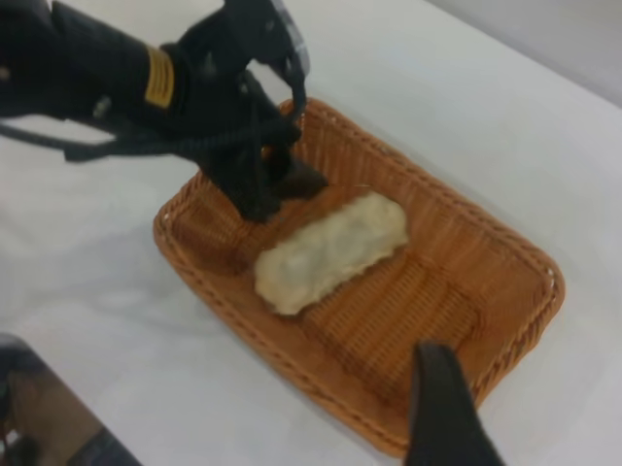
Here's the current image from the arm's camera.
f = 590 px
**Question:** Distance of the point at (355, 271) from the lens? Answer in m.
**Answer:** 0.510 metres.

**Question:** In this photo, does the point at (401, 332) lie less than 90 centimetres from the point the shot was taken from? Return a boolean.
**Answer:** True

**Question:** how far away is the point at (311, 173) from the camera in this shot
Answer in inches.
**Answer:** 20.1 inches.

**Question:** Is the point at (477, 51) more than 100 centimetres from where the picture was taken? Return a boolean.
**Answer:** False

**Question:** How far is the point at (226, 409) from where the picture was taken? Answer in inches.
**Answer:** 20.2 inches.

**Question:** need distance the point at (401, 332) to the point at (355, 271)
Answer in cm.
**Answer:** 6.8 centimetres.

